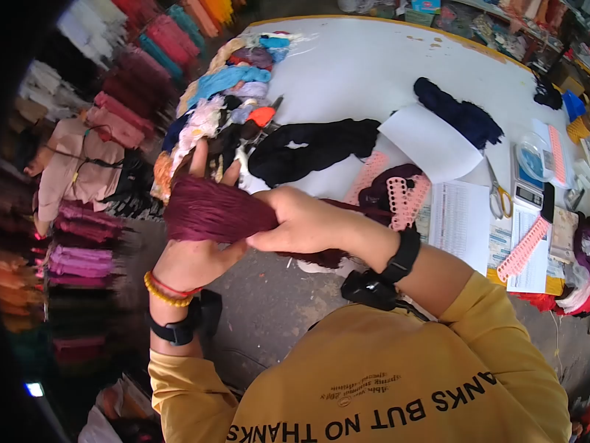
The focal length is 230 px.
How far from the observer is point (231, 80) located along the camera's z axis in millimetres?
700

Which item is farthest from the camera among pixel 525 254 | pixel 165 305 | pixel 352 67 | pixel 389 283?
pixel 352 67

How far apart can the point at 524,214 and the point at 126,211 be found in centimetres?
156.8

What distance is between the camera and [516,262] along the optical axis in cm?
45.1

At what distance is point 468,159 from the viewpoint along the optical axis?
520 mm

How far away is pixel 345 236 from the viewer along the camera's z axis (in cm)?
21.5

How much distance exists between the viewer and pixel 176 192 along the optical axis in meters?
0.205

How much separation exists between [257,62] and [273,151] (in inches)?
18.50

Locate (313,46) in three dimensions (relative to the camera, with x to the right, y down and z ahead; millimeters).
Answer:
(43, -801, 813)

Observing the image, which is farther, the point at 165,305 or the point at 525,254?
the point at 525,254

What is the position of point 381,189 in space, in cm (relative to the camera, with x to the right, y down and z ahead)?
(23.7, -9.2, 59.7)

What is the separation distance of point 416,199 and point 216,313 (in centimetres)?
57.5

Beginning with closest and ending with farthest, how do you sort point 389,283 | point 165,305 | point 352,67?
point 165,305 < point 389,283 < point 352,67

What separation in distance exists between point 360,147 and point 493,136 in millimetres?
524

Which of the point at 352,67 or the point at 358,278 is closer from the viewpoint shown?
the point at 358,278

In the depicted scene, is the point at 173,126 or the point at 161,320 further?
the point at 173,126

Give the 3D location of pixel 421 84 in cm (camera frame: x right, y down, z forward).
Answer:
(42.1, -49.8, 60.4)

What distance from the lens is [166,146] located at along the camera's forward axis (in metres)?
0.787

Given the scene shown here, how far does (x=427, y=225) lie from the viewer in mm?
569

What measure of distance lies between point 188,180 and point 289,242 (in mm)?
117

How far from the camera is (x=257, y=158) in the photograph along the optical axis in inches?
26.73

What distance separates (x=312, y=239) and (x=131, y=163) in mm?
921

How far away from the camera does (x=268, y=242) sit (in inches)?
8.69
